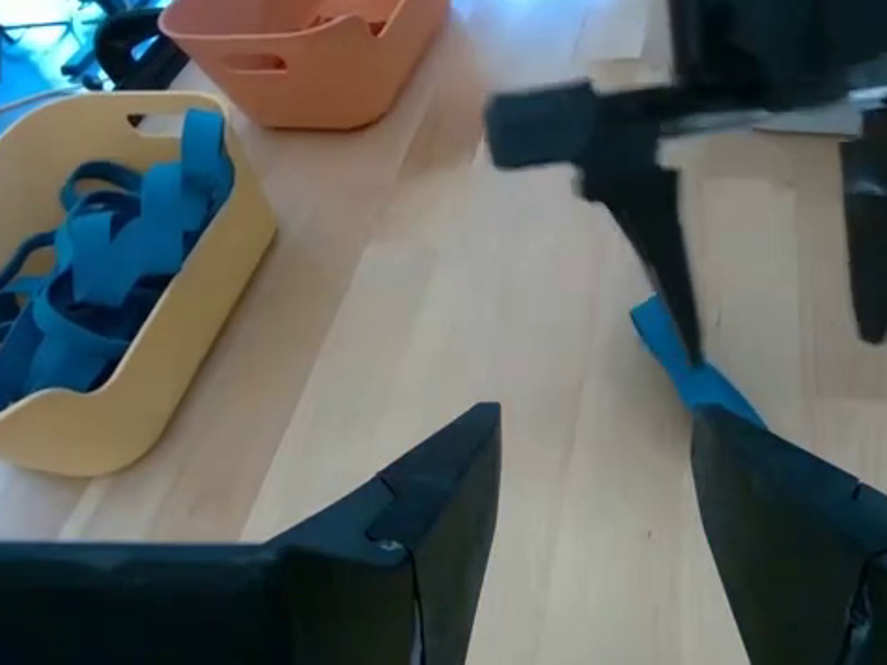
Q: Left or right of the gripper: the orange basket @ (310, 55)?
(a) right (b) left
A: (b) left
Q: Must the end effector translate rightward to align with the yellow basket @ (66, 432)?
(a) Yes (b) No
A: (b) No
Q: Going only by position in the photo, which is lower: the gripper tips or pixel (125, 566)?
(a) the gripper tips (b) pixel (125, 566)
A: (b) pixel (125, 566)
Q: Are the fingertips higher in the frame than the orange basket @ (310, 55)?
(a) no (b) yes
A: (a) no
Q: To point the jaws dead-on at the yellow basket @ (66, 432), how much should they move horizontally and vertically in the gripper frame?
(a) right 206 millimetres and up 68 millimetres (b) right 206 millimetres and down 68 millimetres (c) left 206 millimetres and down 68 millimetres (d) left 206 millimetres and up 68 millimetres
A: (c) left 206 millimetres and down 68 millimetres
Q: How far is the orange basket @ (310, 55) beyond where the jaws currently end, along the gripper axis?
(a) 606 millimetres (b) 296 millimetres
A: (b) 296 millimetres
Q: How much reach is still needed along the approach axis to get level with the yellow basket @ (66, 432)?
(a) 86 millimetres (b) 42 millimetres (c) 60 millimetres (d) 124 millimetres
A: (d) 124 millimetres
